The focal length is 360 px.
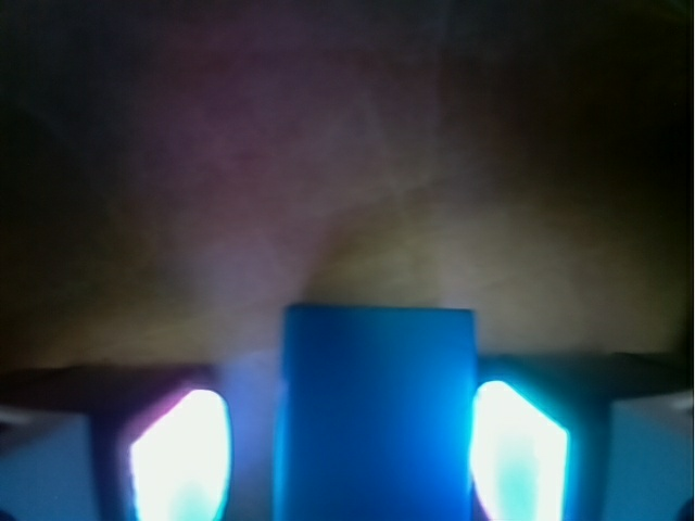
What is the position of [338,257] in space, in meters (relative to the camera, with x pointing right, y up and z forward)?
(0.002, 0.002, 0.082)

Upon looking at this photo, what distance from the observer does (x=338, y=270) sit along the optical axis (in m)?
0.083

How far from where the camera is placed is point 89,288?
0.082 metres

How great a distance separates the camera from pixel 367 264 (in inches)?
3.25

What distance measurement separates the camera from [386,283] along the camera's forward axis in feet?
0.273

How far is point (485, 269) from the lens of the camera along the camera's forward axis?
0.083 m

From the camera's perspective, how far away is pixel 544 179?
81 millimetres

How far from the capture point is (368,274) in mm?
83

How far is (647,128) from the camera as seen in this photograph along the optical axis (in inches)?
3.14

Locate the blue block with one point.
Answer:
(378,413)

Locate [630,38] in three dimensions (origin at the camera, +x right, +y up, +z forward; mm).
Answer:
(73, 55, 76)
